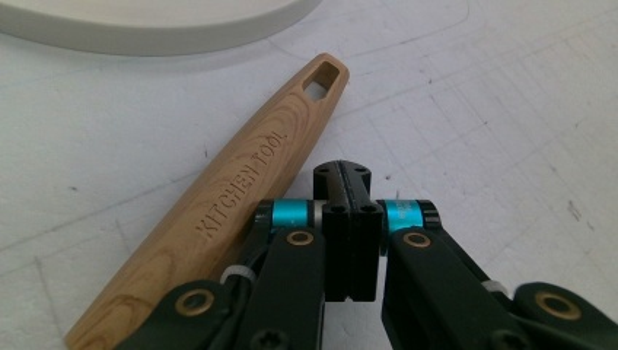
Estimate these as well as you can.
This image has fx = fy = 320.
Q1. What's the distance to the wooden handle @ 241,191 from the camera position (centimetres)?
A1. 8.1 centimetres

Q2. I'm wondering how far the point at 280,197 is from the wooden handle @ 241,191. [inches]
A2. 0.5 inches

